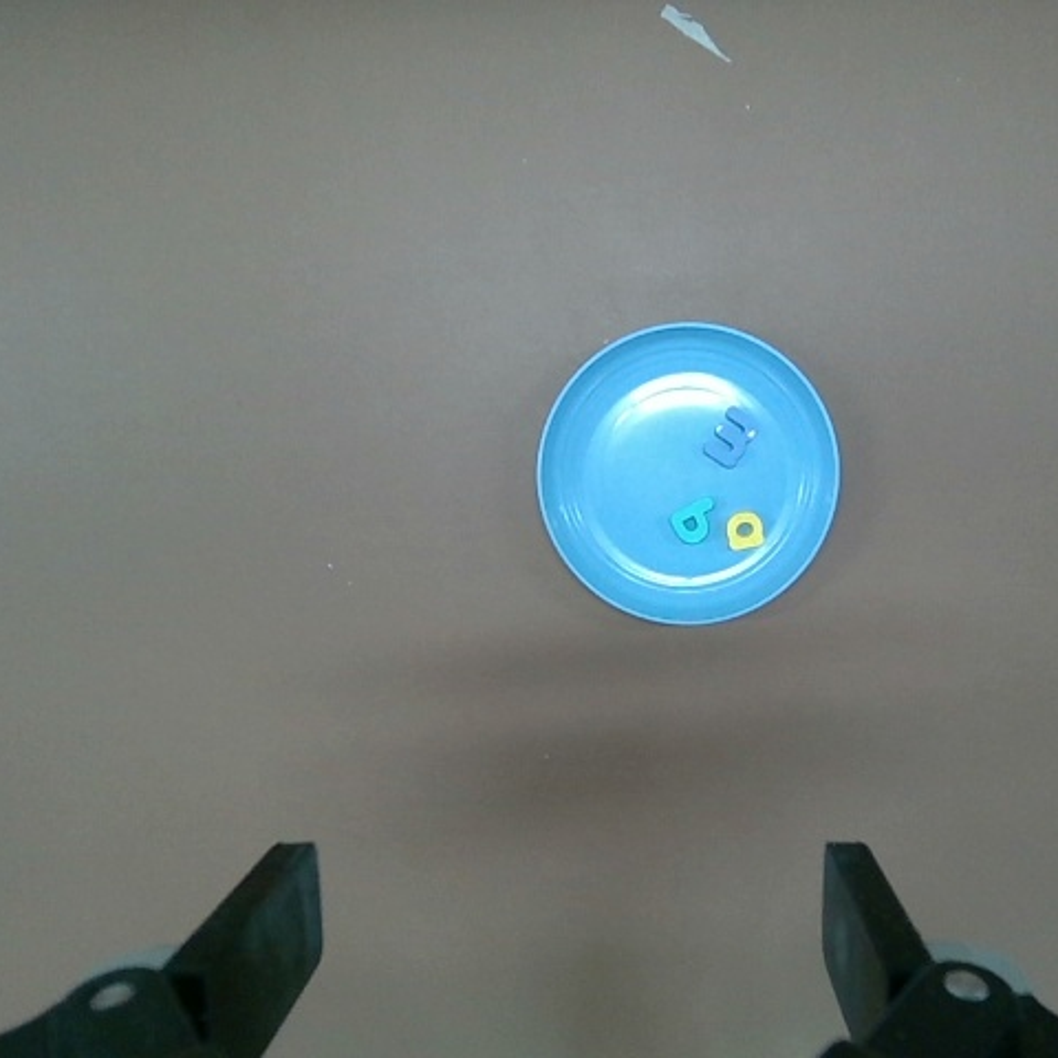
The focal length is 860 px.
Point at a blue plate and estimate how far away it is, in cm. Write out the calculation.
Position in the image: (688, 452)
Edges: (538, 473), (838, 473)
Apparent size = 838 - 538 = 300 px
True size: about 19.6 cm
Distance from the camera = focal length * true size / apparent size = 860 * 19.6 / 300 = 56.2 cm
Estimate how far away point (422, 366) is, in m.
0.573
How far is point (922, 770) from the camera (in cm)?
60.5
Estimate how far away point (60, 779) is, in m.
0.608
